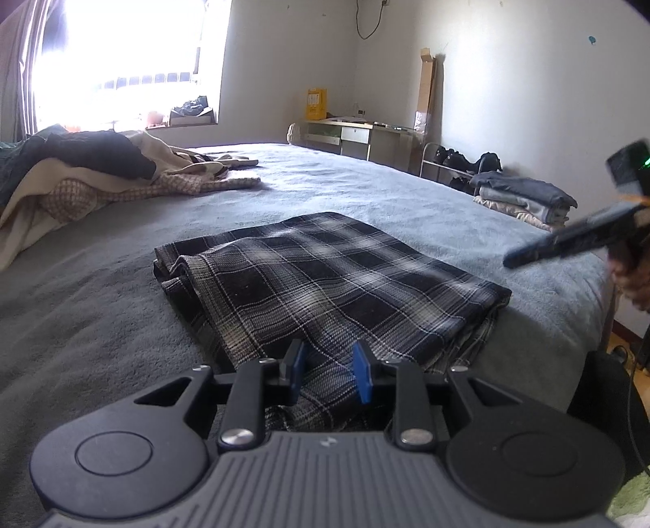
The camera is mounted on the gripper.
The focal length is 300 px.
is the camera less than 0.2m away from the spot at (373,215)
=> No
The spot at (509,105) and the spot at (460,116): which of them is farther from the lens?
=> The spot at (460,116) is more distant.
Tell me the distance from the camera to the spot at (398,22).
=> Around 1.76m.
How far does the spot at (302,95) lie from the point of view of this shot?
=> Roughly 2.16m.
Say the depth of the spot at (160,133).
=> The spot at (160,133) sits about 1.77m away.
